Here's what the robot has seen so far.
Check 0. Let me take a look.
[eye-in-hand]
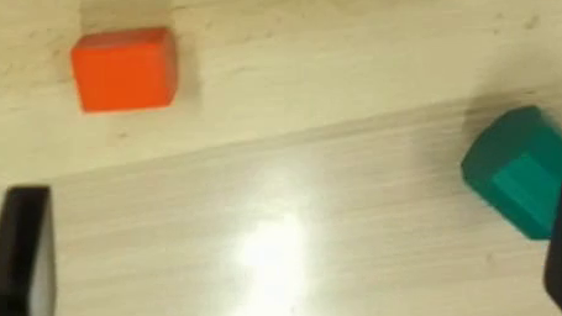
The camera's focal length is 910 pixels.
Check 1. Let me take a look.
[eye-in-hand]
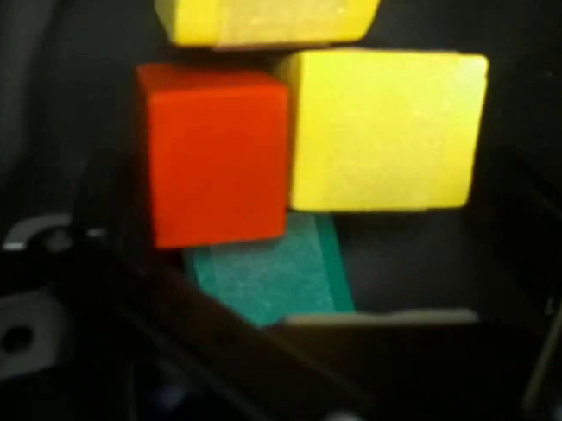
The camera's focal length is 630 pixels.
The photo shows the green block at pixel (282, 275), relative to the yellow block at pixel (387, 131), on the left.
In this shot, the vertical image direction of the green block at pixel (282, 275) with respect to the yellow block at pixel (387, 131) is down.
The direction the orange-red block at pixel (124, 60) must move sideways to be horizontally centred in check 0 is right.
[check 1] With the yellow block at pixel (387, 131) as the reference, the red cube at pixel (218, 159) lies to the left in the picture.
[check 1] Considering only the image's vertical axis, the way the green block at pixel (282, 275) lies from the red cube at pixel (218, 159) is down.
